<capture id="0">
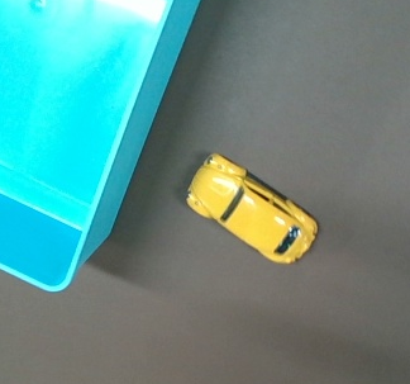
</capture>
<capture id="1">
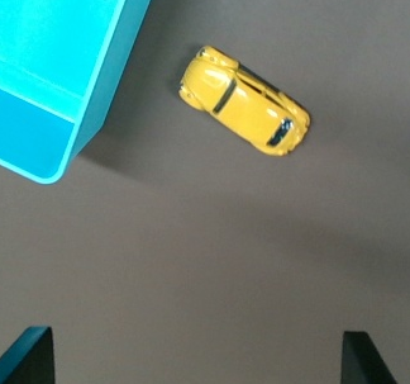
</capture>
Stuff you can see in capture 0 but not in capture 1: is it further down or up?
up
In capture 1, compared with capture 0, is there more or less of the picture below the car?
more
